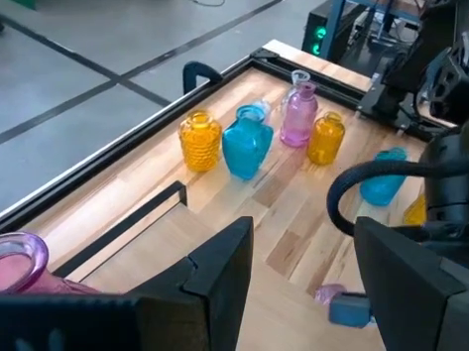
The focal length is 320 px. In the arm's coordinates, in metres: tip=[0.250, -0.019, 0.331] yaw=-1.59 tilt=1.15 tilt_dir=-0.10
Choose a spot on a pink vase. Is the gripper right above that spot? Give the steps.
Pink vase: at (3, 266)
Going straight down, the gripper lands: below the image
Gap right in the image ≈ -0.125 m
Gap up in the image ≈ 0.008 m
Image right, in the arm's axes = (cos(yaw), sin(yaw)) = (cos(-1.59), sin(-1.59)) = (-0.019, -1.000)
Image up, in the arm's axes = (-sin(yaw), cos(yaw)) = (1.000, -0.019)
Move = gap right × image right + gap up × image up = -0.125 × (-0.019, -1.000) + 0.008 × (1.000, -0.019) = (0.010, 0.125) m
Goal = tip + move = (0.250, -0.019) + (0.010, 0.125) = (0.260, 0.106) m
Distance to move = √(0.010² + 0.125²) = 0.125 m
Lined up (within 0.02 m)? 0.125 ≥ 0.02, so no
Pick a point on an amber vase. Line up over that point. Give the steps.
Amber vase: at (201, 129)
Going straight down, the gripper lands: below the image
Gap right in the image ≈ -0.099 m
Gap up in the image ≈ 0.359 m
Image right, in the arm's axes = (cos(yaw), sin(yaw)) = (cos(-1.59), sin(-1.59)) = (-0.019, -1.000)
Image up, in the arm's axes = (-sin(yaw), cos(yaw)) = (1.000, -0.019)
Move = gap right × image right + gap up × image up = -0.099 × (-0.019, -1.000) + 0.359 × (1.000, -0.019) = (0.361, 0.092) m
Goal = tip + move = (0.250, -0.019) + (0.361, 0.092) = (0.611, 0.073) m
Distance to move = √(0.361² + 0.092²) = 0.373 m
Lined up to begin with (within 0.02 m)? 0.373 ≥ 0.02, so no
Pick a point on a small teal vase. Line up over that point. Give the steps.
Small teal vase: at (248, 136)
Going straight down, the gripper lands: below the image
Gap right in the image ≈ -0.023 m
Gap up in the image ≈ 0.345 m
Image right, in the arm's axes = (cos(yaw), sin(yaw)) = (cos(-1.59), sin(-1.59)) = (-0.019, -1.000)
Image up, in the arm's axes = (-sin(yaw), cos(yaw)) = (1.000, -0.019)
Move = gap right × image right + gap up × image up = -0.023 × (-0.019, -1.000) + 0.345 × (1.000, -0.019) = (0.345, 0.016) m
Goal = tip + move = (0.250, -0.019) + (0.345, 0.016) = (0.595, -0.003) m
Distance to move = √(0.345² + 0.016²) = 0.345 m
Lined up to begin with (within 0.02 m)? 0.345 ≥ 0.02, so no
